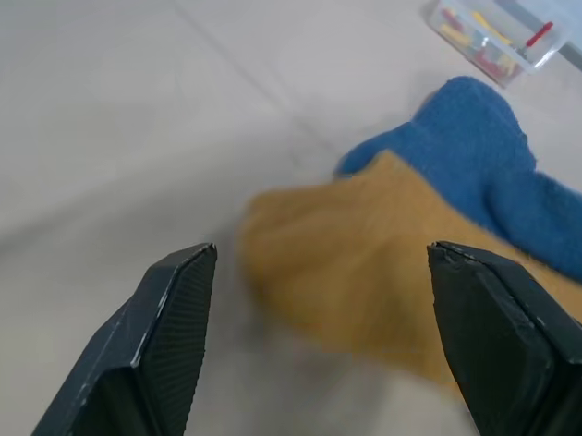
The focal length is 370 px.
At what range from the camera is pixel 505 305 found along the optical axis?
0.218 ft

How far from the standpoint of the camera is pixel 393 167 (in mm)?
156

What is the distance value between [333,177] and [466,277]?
10.1 cm

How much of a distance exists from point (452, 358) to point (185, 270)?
0.06 meters

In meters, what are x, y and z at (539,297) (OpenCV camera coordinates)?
(0.045, 0.015, 0.066)

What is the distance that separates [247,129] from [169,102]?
0.04 metres

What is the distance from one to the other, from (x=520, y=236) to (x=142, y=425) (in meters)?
0.18

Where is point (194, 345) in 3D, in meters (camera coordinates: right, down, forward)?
(-0.021, 0.028, 0.079)

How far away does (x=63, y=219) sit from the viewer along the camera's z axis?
0.12m

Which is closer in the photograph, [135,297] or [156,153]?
[135,297]

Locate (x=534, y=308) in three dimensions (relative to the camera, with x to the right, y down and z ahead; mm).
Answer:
(43, 16, 64)

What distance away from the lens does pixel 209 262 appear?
9.4cm

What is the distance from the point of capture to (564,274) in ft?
0.56

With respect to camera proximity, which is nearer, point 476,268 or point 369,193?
point 476,268

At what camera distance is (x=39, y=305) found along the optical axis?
101mm

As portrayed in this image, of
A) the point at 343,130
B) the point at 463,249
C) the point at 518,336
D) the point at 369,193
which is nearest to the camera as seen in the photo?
the point at 518,336

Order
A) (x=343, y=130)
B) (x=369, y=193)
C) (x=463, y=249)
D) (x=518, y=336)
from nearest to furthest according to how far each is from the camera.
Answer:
(x=518, y=336)
(x=463, y=249)
(x=369, y=193)
(x=343, y=130)

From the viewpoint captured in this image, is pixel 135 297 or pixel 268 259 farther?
pixel 268 259

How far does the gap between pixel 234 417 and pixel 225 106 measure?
13.4 cm

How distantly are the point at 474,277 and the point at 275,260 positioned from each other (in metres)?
0.06

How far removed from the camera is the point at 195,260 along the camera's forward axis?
0.08m

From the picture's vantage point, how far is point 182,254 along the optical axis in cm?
8.9

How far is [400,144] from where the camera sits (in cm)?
19.0
